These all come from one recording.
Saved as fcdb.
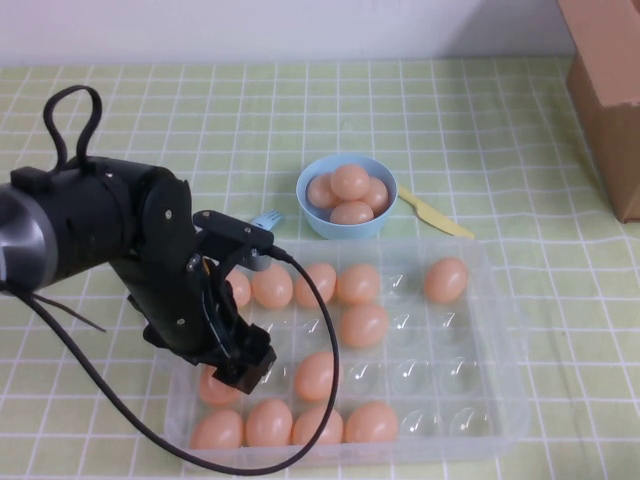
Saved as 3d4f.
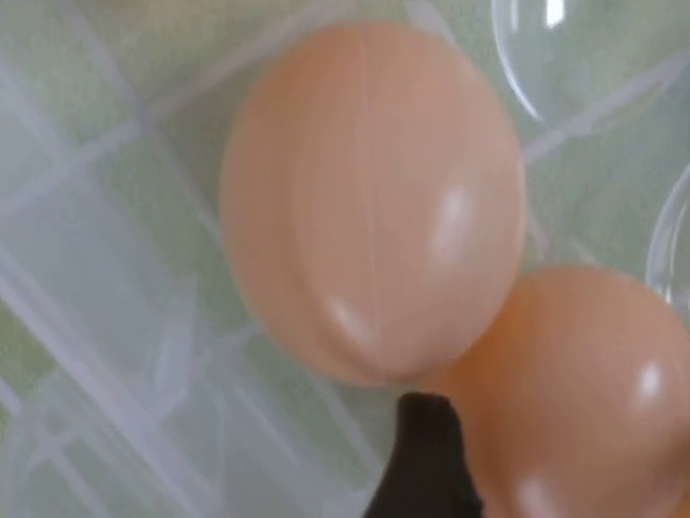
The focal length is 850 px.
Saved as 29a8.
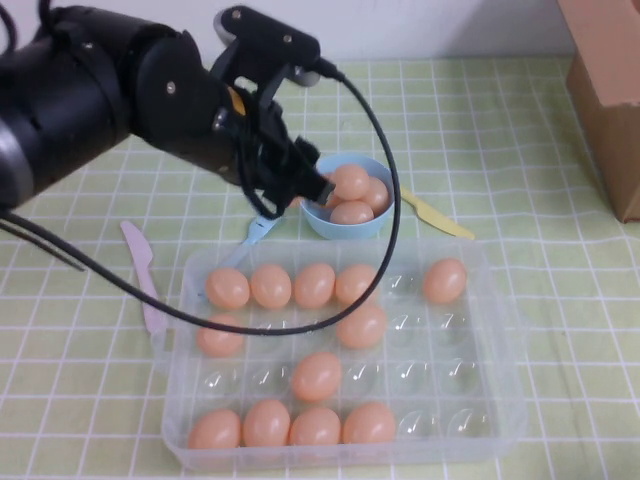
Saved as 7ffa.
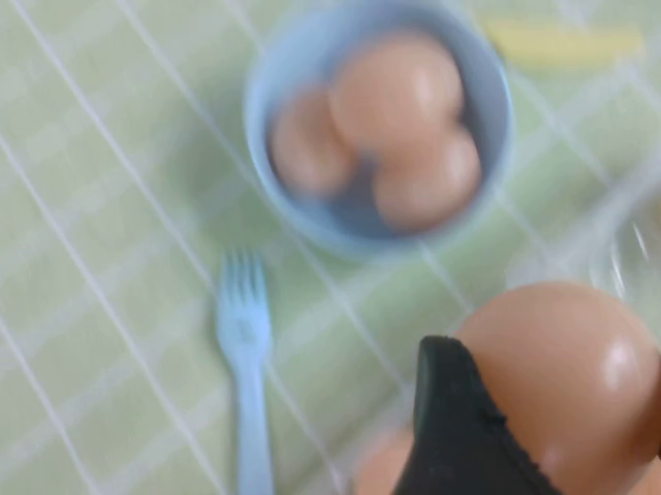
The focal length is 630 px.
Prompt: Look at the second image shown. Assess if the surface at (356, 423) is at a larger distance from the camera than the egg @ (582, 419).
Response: yes

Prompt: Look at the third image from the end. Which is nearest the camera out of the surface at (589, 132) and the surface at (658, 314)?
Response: the surface at (658, 314)

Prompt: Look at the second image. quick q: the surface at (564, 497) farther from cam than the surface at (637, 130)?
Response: no

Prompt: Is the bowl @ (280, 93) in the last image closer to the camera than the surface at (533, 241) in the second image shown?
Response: no

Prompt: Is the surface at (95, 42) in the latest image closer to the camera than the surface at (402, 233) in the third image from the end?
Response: no

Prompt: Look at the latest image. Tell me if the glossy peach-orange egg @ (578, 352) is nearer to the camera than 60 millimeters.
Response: no

